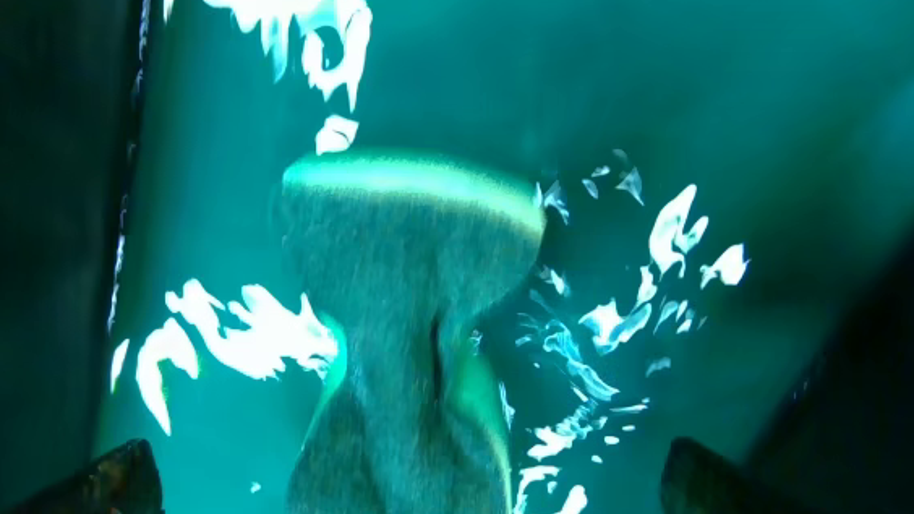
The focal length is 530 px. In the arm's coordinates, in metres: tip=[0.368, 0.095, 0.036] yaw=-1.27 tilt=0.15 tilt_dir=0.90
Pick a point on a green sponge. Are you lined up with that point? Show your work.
Green sponge: at (417, 229)
Going straight down, the gripper lands at: (415, 425)
Offset right in the picture ≈ 0.000 m
Offset up in the picture ≈ 0.042 m
Picture right, in the arm's axes = (cos(yaw), sin(yaw)) = (cos(-1.27), sin(-1.27)) = (0.296, -0.955)
Picture up, in the arm's axes = (-sin(yaw), cos(yaw)) = (0.955, 0.296)
Move = offset right · picture right + offset up · picture up = 0.000 · (0.296, -0.955) + 0.042 · (0.955, 0.296) = (0.040, 0.012) m
Goal = tip + move = (0.368, 0.095) + (0.040, 0.012) = (0.408, 0.107) m
Distance to move = √(0.040² + 0.012²) = 0.042 m
Lined up (within 0.02 m)? 0.042 ≥ 0.02, so no
